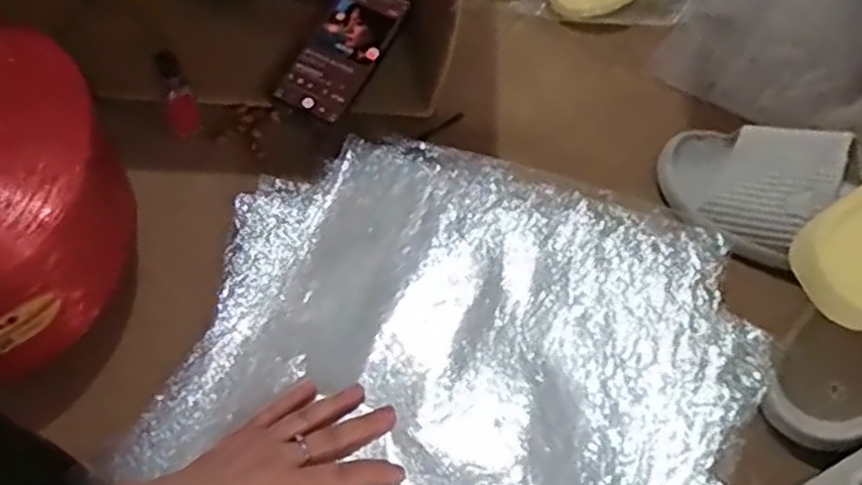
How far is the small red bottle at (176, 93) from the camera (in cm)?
61.5
